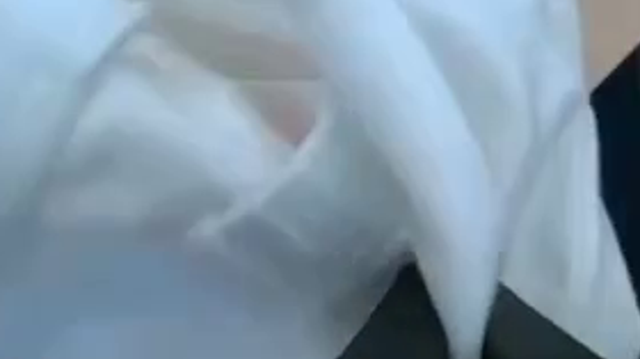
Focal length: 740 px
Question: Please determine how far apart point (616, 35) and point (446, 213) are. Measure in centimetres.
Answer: It comes to 40.6 centimetres.

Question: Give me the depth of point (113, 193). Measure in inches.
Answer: Its depth is about 5.2 inches.

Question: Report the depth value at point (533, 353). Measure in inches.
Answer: It's 2.9 inches away.

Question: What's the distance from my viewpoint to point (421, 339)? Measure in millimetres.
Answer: Close to 79 millimetres.

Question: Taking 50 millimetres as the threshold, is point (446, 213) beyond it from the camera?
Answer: yes

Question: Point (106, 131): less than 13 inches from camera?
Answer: yes

